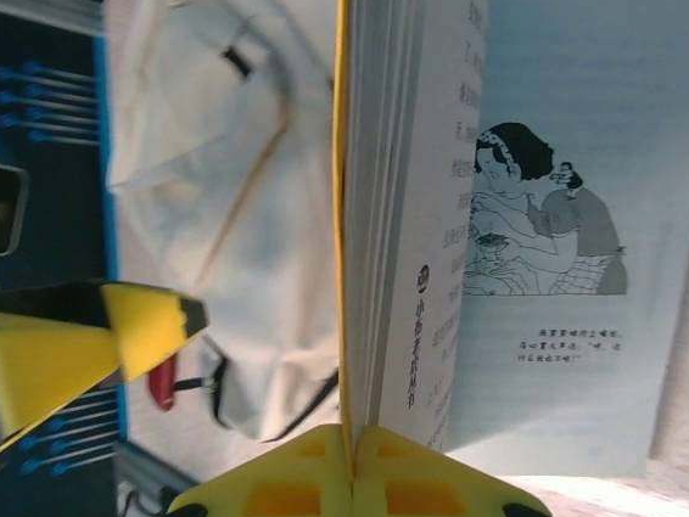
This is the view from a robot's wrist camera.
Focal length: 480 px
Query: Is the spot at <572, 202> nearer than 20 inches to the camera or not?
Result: Yes
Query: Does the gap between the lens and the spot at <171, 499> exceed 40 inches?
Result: No
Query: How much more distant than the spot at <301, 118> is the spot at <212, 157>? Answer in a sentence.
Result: The difference in camera distance, the spot at <212, 157> minus the spot at <301, 118>, is 2.4 inches.
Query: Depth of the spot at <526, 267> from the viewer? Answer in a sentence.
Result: In camera coordinates, the spot at <526, 267> has a depth of 9.9 inches.
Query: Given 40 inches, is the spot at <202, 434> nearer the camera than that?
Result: Yes
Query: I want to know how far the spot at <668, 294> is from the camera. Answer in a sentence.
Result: The depth at the spot at <668, 294> is 8.5 inches.
